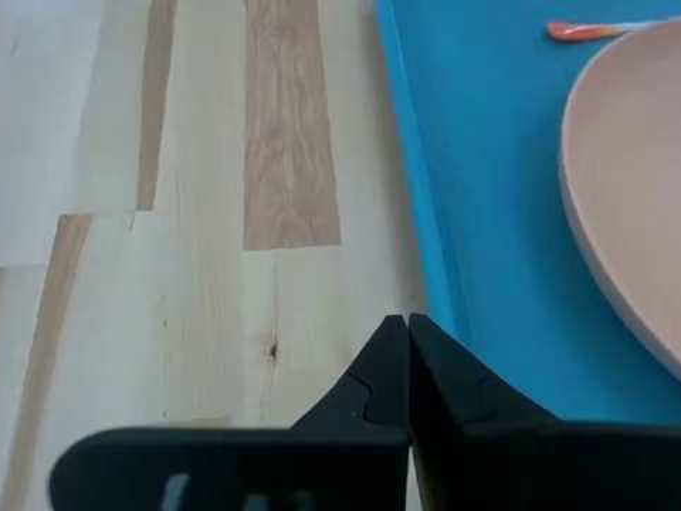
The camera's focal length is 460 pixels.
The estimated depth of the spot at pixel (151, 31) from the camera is 28.8 cm.
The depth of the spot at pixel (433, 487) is 7.6 cm.
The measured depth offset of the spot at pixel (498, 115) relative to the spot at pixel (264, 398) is 7.4 cm.
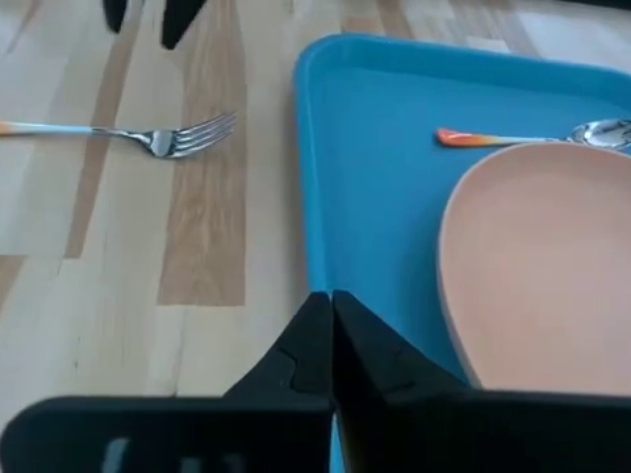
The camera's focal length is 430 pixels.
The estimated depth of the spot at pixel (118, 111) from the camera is 29.0 cm.
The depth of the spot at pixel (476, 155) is 34.0 cm.
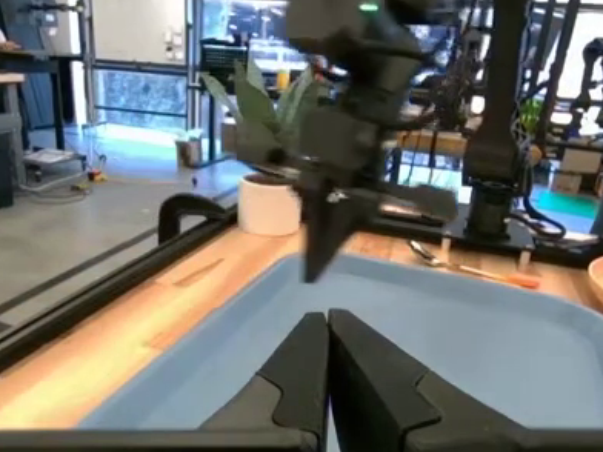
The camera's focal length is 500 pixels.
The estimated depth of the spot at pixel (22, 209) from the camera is 296.8 cm.
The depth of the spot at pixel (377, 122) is 33.4 cm.
